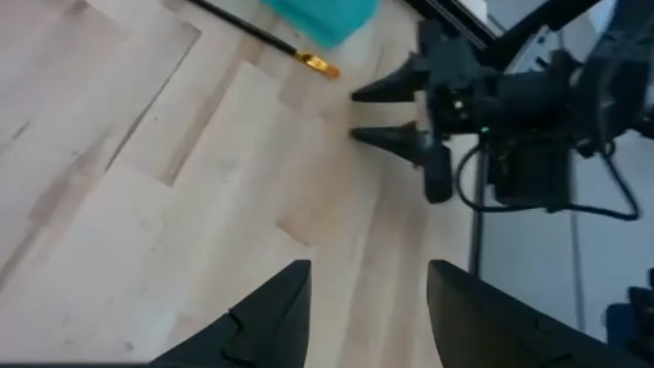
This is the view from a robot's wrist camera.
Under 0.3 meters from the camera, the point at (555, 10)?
no

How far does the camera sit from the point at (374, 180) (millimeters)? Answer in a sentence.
Along the camera's viewing axis, the point at (374, 180) is 436 millimeters out.

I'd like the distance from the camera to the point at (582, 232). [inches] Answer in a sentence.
Relative to the camera, the point at (582, 232) sits at a depth of 91.2 inches.

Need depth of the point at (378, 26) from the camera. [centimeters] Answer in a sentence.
The depth of the point at (378, 26) is 55.0 centimeters.

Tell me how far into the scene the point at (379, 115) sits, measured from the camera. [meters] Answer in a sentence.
The point at (379, 115) lies at roughly 0.480 meters from the camera.

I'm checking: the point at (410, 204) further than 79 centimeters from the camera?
no

